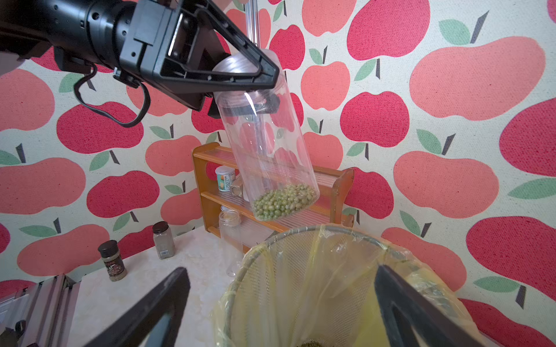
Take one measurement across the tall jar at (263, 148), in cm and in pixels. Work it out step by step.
Actual span ≈ 5.9 cm
Edge pixels: (235, 158), (302, 136)
Span in the image = √((302 - 235)² + (158 - 136)²) = 71 px
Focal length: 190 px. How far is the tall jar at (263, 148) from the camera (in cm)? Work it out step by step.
Distance from the camera = focal length × actual span / span in the image = 190 × 5.9 / 71 = 15.8 cm
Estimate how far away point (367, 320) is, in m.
0.287
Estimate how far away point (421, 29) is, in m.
0.417
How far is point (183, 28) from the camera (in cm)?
12.3
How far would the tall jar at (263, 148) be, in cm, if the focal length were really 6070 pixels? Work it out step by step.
Distance from the camera = focal length × actual span / span in the image = 6070 × 5.9 / 71 = 504.4 cm
